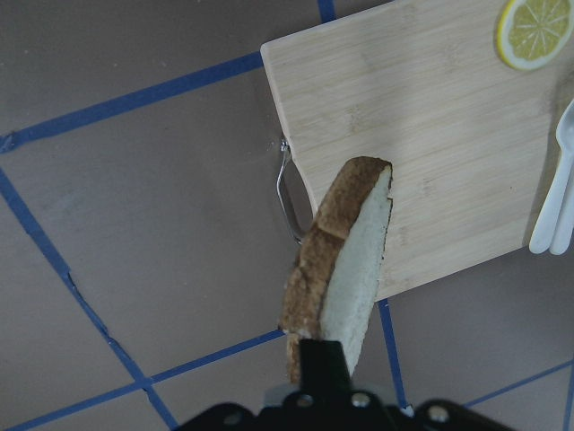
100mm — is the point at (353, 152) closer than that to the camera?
No
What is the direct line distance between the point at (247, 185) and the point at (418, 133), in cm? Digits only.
13.0
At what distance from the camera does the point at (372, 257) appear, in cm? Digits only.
18.9
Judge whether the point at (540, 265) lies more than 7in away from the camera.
Yes
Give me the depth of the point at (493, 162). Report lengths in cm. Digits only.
33.0
